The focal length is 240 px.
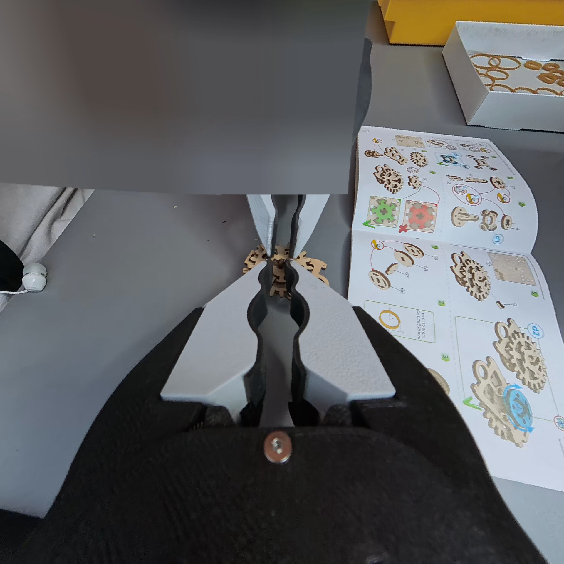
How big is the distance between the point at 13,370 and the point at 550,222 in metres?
0.422

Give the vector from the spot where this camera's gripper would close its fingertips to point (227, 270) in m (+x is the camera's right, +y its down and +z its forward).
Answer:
(-0.041, 0.004, 0.032)

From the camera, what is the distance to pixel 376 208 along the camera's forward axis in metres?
0.199

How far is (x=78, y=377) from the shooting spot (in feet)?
0.490

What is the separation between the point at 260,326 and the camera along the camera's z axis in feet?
0.539

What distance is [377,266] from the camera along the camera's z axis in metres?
0.181

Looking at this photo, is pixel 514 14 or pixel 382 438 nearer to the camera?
pixel 382 438

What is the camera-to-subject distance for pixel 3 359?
6.04 inches

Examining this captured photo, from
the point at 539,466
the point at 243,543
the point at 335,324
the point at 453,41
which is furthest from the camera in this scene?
the point at 453,41

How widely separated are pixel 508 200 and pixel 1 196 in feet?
1.332

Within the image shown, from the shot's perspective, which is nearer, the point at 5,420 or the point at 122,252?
the point at 5,420

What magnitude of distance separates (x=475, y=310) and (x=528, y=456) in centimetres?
8.4

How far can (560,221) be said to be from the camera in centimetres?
20.6

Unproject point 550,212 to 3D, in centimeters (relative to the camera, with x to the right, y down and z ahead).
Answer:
(23.9, -6.2, 21.0)

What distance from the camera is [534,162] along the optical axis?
24.2 centimetres

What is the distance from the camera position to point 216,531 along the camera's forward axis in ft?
0.130

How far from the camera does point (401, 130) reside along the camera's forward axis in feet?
0.872

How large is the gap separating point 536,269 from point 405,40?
399 mm

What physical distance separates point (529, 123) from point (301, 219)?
314 millimetres

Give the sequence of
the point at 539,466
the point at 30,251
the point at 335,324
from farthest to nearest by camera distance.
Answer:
1. the point at 30,251
2. the point at 539,466
3. the point at 335,324

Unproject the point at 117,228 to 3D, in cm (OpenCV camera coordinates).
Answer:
(-14.2, -4.6, 20.4)

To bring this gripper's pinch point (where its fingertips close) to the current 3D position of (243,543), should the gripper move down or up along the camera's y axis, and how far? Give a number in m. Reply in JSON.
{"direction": "down", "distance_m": 0.056}

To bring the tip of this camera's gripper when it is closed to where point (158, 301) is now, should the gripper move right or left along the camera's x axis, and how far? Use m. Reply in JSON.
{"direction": "left", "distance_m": 0.089}

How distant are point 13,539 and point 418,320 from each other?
0.239 meters

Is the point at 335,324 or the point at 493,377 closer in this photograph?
the point at 335,324

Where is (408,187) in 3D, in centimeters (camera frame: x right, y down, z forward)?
(10.8, -8.1, 20.3)

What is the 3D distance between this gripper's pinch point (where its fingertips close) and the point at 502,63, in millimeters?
468
